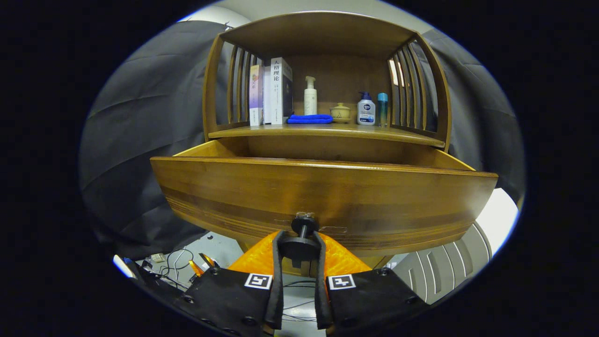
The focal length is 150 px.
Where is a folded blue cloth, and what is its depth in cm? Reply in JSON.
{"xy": [310, 120], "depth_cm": 42.4}
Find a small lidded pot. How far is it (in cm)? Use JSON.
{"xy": [340, 112], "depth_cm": 46.1}
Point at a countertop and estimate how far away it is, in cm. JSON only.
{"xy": [374, 132], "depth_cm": 24.2}
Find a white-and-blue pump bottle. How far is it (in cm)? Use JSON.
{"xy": [366, 108], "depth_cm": 44.0}
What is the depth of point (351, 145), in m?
0.40
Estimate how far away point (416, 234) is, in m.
0.14
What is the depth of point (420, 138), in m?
0.23
